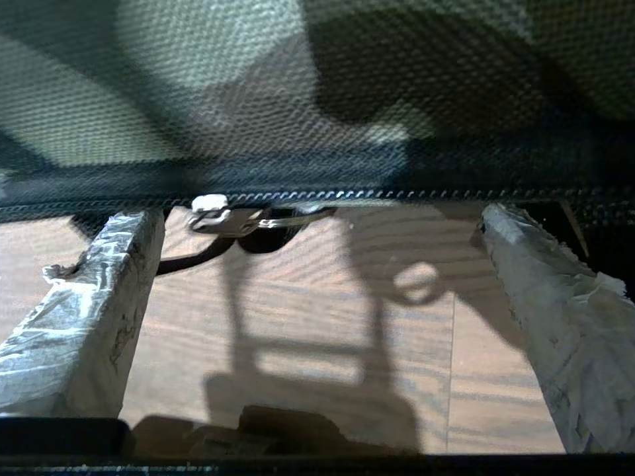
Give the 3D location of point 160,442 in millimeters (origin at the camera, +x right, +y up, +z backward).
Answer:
(-149, -194, -394)

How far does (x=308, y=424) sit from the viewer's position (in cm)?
32.5

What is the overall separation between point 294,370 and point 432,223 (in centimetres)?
15.1

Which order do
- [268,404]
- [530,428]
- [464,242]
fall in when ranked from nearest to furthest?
[464,242]
[530,428]
[268,404]

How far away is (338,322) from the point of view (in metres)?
0.285

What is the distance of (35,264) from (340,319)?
265 mm

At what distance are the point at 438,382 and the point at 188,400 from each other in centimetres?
20.9

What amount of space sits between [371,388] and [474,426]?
7.1 centimetres

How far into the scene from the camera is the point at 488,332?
259 millimetres

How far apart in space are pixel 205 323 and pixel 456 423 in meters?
0.190

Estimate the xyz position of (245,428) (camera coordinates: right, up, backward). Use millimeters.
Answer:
(-58, -153, -338)

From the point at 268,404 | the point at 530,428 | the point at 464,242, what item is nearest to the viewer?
the point at 464,242

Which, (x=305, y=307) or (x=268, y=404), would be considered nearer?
(x=305, y=307)

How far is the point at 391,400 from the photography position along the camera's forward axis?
11.81 inches

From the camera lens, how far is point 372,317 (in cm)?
27.6

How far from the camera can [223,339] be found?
32.0 cm

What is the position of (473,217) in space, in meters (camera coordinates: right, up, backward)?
(0.084, 0.011, -0.237)

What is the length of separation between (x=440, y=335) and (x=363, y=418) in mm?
95

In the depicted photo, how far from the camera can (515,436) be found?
11.16 inches

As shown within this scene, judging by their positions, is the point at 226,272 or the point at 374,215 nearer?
the point at 374,215

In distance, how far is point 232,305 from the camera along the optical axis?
0.305 m

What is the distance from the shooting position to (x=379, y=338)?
28.1 centimetres

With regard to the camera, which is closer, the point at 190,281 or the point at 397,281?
the point at 397,281
